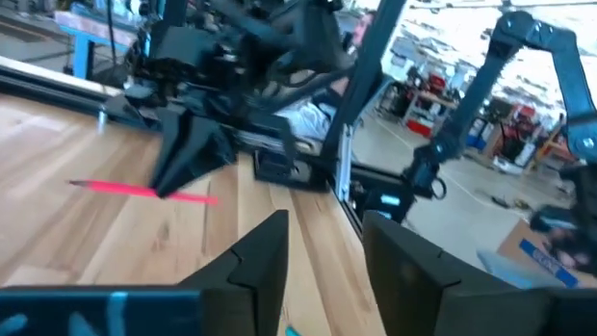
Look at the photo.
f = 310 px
[request] Okay, the bright pink pen at (118, 189) versus the point at (225, 70): which one's closer to the camera?
A: the bright pink pen at (118, 189)
B: the point at (225, 70)
[reply] B
[request] Distance of the bright pink pen at (118, 189) relative to the point at (225, 70)?
A: 446 mm
B: 221 mm
[reply] B
[request] I want to know how far the point at (283, 311) is from the camera.
A: 157 mm
B: 1068 mm
C: 298 mm
D: 564 mm
[reply] C
[request] From this vantage point, how far off is the point at (92, 61)?
A: 3126 mm
B: 1474 mm
C: 6631 mm
[reply] B
